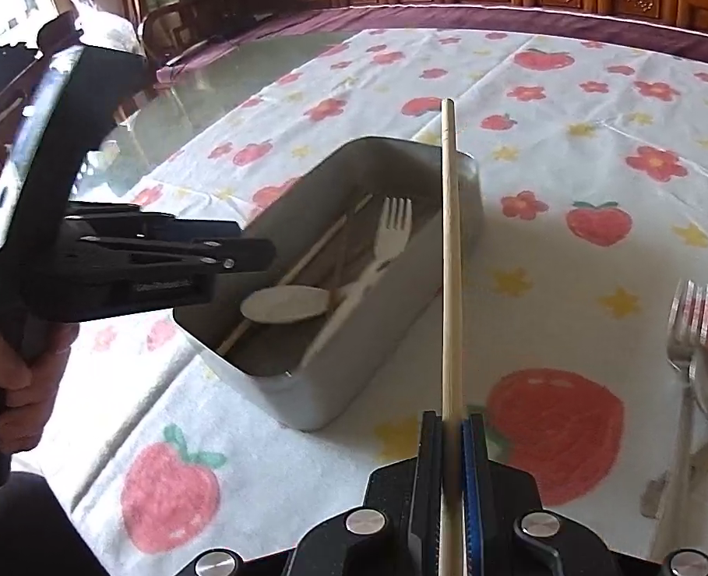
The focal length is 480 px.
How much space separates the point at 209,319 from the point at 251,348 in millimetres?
34

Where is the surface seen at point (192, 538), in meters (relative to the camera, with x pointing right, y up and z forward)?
(-0.098, -0.137, 0.235)

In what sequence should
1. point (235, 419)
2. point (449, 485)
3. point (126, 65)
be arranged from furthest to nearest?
point (235, 419)
point (126, 65)
point (449, 485)

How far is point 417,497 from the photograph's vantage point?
0.283 ft

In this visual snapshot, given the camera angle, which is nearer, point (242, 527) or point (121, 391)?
point (242, 527)

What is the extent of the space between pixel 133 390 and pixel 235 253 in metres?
0.162

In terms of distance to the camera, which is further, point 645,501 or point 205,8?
point 205,8

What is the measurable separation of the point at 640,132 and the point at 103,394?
1.720 feet

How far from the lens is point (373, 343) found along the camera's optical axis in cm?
26.6

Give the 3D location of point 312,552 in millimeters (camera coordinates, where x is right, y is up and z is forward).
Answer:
(-9, -44, 72)

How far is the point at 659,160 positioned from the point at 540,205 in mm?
132

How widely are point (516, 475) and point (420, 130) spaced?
42.7 cm

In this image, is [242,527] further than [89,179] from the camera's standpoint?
No

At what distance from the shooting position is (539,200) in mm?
347

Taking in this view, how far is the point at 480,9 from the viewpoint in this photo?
1.151 meters

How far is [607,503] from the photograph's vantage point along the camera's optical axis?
186 mm

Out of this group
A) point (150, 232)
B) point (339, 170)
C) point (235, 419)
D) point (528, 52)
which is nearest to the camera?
point (150, 232)

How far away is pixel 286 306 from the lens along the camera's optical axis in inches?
12.36

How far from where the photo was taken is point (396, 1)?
1.413m

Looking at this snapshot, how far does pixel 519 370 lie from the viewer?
0.252m

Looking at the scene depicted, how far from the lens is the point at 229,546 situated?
227 millimetres

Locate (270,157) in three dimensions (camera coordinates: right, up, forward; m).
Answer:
(-0.096, 0.143, 0.514)

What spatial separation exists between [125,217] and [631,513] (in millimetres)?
301
